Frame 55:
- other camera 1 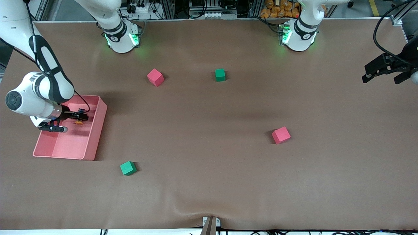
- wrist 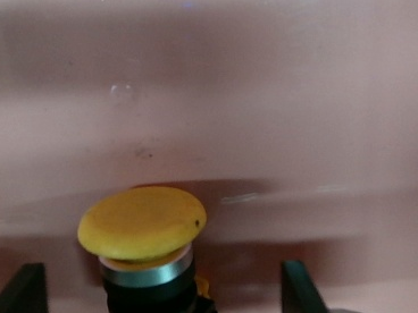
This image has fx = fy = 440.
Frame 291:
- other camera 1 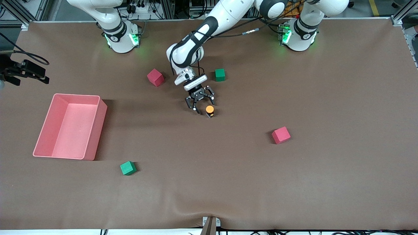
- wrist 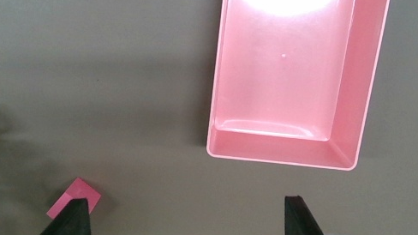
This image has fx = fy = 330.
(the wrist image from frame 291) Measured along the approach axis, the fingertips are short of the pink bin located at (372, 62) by 14 inches.
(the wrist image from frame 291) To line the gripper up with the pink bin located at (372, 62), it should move 10 inches right and 2 inches up.
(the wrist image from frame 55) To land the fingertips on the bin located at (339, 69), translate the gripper 2 inches right, 3 inches up and 1 inch back.
